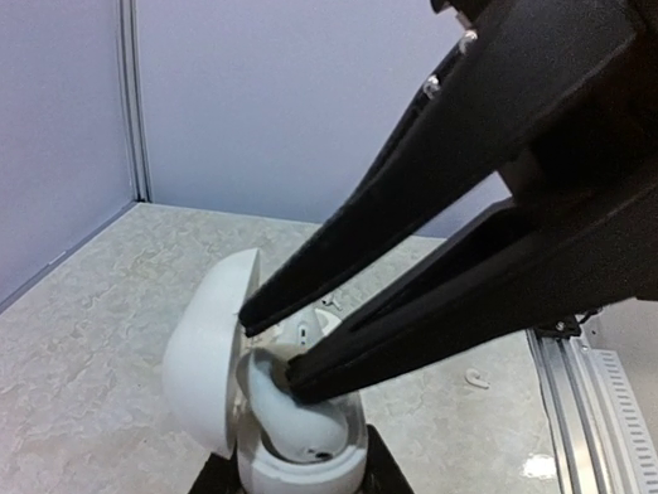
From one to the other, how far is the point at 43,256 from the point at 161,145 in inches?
13.60

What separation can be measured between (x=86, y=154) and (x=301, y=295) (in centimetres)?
77.7

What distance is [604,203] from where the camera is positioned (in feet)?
0.17

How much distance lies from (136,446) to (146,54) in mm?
714

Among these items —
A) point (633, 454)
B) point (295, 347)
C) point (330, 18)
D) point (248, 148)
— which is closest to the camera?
point (295, 347)

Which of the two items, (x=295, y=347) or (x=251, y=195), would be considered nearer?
(x=295, y=347)

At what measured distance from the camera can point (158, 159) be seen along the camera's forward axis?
0.84 meters

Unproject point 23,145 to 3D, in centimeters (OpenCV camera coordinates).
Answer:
(-46.3, -15.0, 52.3)

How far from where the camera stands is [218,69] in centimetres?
73.1

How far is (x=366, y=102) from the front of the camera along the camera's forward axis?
2.344ft

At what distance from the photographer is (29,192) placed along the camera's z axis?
554 mm

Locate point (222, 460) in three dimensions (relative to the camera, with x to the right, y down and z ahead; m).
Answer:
(-0.021, 0.044, 0.079)

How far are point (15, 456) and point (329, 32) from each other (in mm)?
742

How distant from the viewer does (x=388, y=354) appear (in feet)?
0.20

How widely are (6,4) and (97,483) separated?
0.62 meters

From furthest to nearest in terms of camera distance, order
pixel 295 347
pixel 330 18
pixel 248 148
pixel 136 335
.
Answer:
pixel 248 148
pixel 330 18
pixel 136 335
pixel 295 347

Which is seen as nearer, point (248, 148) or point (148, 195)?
point (248, 148)

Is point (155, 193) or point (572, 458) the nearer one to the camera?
point (572, 458)

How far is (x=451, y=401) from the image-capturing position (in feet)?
1.39

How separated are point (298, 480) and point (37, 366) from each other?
49.3cm

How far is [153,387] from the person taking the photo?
16.29 inches

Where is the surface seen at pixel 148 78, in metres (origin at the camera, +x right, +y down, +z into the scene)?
(-0.360, -0.336, 0.760)

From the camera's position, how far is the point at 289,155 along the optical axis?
78.8 centimetres
